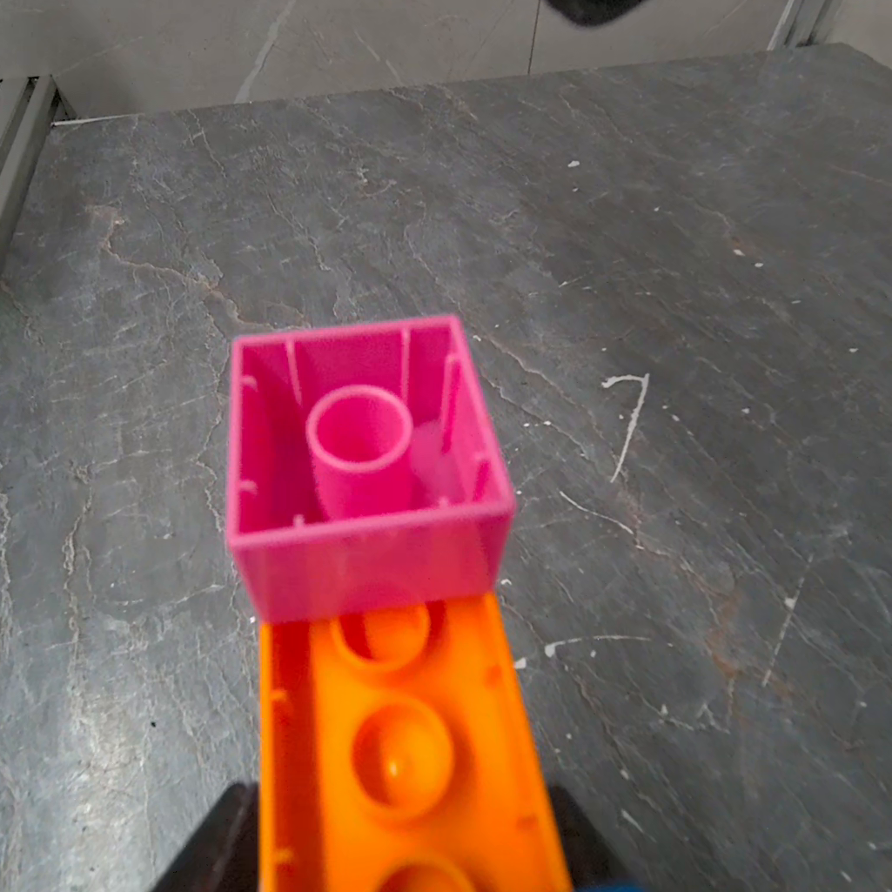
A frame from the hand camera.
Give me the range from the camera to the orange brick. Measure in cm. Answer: 6.7
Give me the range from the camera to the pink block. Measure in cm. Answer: 7.4
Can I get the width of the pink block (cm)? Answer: 3.2
